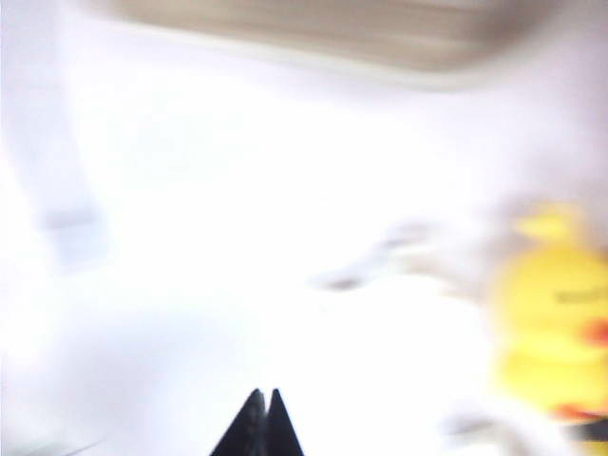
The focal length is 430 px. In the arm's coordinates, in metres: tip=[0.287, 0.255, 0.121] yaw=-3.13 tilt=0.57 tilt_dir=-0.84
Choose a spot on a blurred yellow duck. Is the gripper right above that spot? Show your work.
Blurred yellow duck: at (556, 314)
Where the gripper would land: (374, 293)
Offset right in the image ≈ 0.064 m
Offset up in the image ≈ 0.000 m
Image right, in the arm's axes = (cos(yaw), sin(yaw)) = (cos(-3.13), sin(-3.13)) = (-1.000, -0.012)
Image up, in the arm's axes = (-sin(yaw), cos(yaw)) = (0.012, -1.000)
Move = offset right × image right + offset up × image up = 0.064 × (-1.000, -0.012) + 0.000 × (0.012, -1.000) = (-0.064, -0.001) m
New position = tip + move = (0.287, 0.255) + (-0.064, -0.001) = (0.223, 0.254) m
Length of the move = √((-0.064)² + (-0.001)²) = 0.064 m
Lined up (within 0.02 m)? 0.064 ≥ 0.02, so no
